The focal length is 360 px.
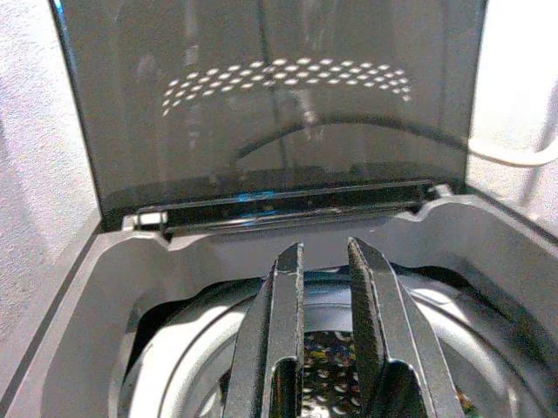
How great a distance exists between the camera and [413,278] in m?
0.470

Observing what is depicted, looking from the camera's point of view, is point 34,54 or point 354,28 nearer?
point 354,28

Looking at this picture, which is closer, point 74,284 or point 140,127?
point 74,284

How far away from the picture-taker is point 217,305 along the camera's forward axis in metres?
0.454

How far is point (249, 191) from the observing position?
0.410m

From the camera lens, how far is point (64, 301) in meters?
0.268

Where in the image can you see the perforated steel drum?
(327, 370)

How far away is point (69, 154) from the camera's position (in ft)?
1.603

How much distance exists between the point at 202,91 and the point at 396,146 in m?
0.227

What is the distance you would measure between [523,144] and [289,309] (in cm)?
70.0

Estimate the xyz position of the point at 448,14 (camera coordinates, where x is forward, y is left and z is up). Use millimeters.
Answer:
(369, -175, 201)

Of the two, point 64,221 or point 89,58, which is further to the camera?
point 64,221

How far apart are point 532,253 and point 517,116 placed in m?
0.370

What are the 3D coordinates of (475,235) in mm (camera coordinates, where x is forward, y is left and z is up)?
(394, -217, -32)

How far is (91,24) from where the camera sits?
0.317 metres

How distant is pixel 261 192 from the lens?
40.2 centimetres

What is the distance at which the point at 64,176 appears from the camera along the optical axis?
0.496 metres

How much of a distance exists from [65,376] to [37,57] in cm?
39.9
